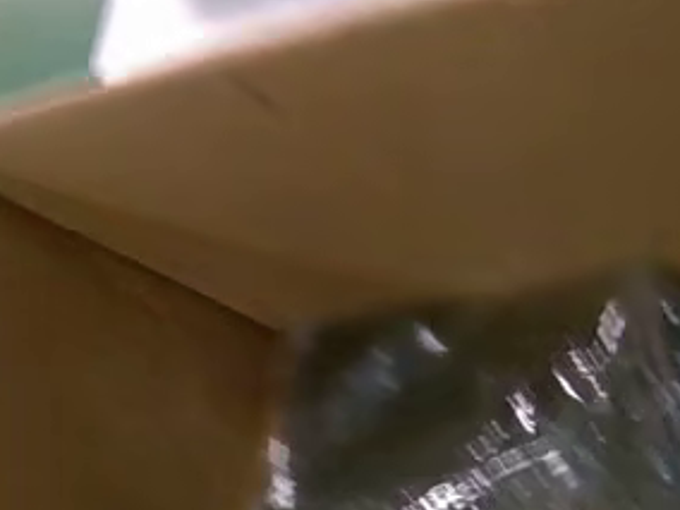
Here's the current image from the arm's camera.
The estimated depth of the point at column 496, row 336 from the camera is 11.7 inches.
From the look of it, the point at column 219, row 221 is 10.2 inches from the camera.
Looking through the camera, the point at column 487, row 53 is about 6.5 inches away.
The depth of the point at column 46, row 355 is 10.7 inches.
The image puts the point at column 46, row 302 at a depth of 10.7 inches.
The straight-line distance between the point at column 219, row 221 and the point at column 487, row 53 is 4.5 inches.
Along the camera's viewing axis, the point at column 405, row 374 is 12.4 inches out.
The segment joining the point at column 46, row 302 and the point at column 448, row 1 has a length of 6.5 inches.
